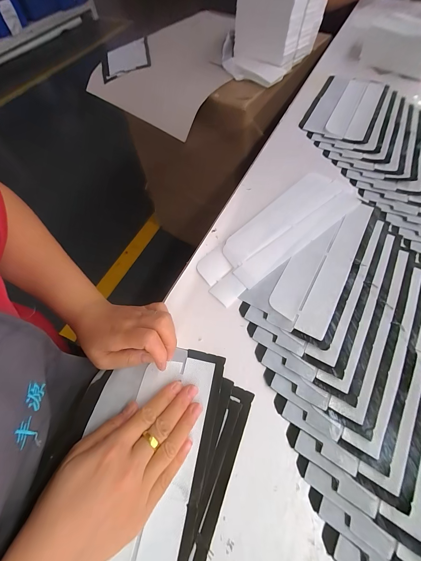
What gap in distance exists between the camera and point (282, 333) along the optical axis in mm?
267

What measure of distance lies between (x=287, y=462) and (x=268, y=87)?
0.702 metres

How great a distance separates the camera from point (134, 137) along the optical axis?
0.966 meters

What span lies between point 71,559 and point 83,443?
0.064m

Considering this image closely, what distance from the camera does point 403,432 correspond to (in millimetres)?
218

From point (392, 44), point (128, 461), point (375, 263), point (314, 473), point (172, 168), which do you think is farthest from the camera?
point (172, 168)

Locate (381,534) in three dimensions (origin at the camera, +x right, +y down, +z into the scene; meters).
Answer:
(0.138, 0.204, 0.191)

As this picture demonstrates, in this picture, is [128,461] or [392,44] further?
[392,44]

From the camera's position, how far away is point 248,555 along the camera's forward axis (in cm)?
19.2

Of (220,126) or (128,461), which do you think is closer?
(128,461)

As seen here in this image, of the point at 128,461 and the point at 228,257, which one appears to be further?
the point at 228,257

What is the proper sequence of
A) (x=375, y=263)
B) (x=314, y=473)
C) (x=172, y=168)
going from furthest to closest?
(x=172, y=168) > (x=375, y=263) > (x=314, y=473)

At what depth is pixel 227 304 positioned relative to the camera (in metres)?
0.287

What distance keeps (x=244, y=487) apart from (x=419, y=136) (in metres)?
0.567

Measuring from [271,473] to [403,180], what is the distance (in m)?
0.424

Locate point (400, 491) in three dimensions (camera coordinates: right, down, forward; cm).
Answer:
(15.8, 17.5, 19.8)

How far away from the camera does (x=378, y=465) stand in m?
0.208

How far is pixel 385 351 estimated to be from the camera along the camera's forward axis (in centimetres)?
25.0

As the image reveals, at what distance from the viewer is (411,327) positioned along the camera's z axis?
26.2 centimetres

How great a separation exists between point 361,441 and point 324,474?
0.045m

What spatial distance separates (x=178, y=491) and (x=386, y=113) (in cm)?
63.9

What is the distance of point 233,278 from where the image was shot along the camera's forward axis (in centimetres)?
30.2

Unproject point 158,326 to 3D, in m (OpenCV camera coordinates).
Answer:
(-0.049, 0.044, 0.226)
